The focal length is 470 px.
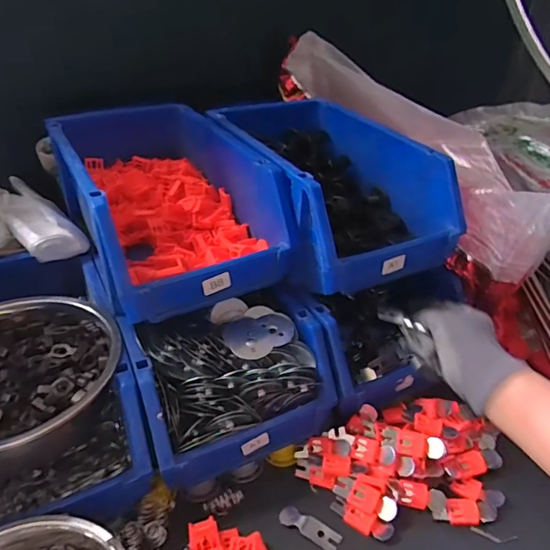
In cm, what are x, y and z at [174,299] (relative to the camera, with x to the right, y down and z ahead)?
(-10.3, 2.5, 47.5)

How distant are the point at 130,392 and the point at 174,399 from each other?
2.31 inches

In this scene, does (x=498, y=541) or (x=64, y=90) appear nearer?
(x=498, y=541)

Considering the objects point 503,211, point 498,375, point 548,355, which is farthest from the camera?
point 548,355

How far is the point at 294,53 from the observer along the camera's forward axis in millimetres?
941

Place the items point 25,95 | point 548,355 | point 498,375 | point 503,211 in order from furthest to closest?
point 25,95
point 548,355
point 503,211
point 498,375

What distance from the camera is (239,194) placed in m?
0.626

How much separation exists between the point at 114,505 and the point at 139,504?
0.110 feet

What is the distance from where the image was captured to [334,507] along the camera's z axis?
1.602 feet

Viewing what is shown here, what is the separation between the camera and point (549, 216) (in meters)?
0.537

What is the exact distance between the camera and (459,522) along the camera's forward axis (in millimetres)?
483

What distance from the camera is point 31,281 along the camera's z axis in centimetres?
61.2

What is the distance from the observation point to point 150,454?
0.441 metres

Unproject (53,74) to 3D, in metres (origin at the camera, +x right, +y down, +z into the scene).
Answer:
(-0.561, -0.506, 1.173)

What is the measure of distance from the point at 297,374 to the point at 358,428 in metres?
0.113

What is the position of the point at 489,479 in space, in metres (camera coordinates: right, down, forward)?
(0.243, 0.232, 0.531)

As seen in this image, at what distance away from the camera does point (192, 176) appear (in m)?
0.697

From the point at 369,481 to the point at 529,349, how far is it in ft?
1.074

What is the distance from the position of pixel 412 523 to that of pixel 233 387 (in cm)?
23.0

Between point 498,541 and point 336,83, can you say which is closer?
point 498,541

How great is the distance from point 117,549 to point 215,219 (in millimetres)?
384

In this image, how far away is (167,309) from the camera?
0.477 m
